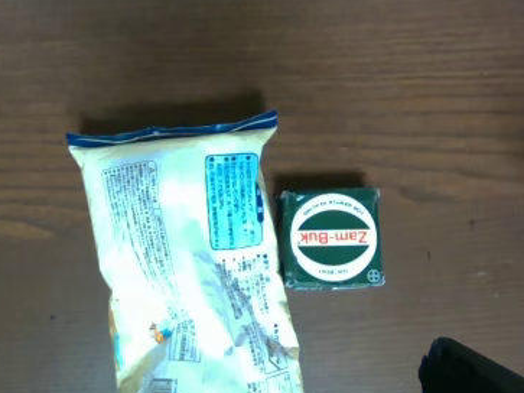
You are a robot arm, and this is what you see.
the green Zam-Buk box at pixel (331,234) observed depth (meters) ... 0.298
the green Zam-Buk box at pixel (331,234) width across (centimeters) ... 6.2
